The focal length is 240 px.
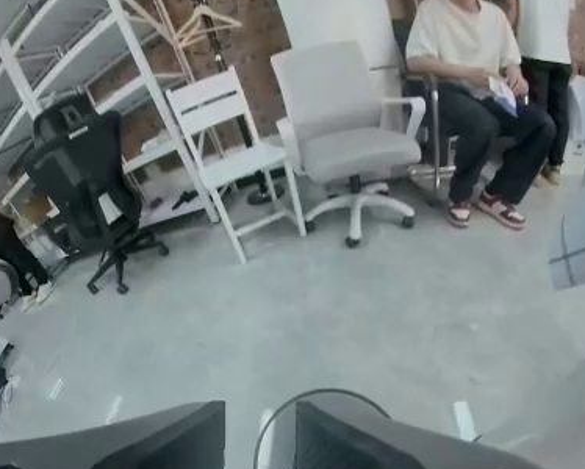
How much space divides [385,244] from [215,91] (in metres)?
1.103

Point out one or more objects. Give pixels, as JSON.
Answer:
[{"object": "shelf rack", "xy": [93, 60]}]

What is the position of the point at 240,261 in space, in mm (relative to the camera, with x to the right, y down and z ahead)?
(-265, 135, 1183)

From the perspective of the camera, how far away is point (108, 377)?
2.297 ft

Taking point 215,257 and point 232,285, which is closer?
point 232,285

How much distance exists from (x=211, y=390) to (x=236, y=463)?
9.90 inches

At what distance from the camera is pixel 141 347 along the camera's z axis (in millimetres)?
818

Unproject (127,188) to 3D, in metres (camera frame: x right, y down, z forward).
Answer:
(-0.947, -0.314, 1.218)

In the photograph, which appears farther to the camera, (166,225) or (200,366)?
(166,225)

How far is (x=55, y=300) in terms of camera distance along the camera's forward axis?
1386 mm

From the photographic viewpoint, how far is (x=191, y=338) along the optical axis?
0.819 metres

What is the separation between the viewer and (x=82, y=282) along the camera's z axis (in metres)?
1.499

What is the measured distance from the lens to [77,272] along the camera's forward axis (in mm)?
1694

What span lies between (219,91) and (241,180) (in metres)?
0.999

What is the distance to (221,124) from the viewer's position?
6.104 feet

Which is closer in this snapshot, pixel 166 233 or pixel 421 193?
pixel 421 193

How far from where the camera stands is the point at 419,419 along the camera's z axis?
0.456m

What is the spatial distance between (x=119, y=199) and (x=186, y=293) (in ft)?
2.199
